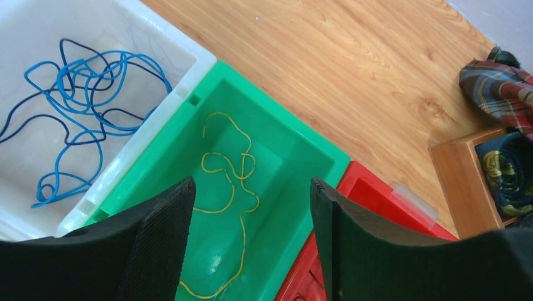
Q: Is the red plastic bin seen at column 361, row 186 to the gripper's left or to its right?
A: right
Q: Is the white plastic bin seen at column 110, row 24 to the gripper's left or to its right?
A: left
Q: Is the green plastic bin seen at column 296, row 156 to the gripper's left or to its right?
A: right
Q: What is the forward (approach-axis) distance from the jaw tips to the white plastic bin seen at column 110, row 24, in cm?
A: About 13.2 cm.
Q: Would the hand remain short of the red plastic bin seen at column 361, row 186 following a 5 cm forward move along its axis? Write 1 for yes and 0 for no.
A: 0
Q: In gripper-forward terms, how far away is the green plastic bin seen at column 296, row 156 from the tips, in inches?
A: About 2.6 in.
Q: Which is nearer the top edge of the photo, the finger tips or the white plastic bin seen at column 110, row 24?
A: The white plastic bin seen at column 110, row 24.
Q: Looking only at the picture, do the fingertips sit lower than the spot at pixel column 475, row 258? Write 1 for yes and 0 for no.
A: 0.
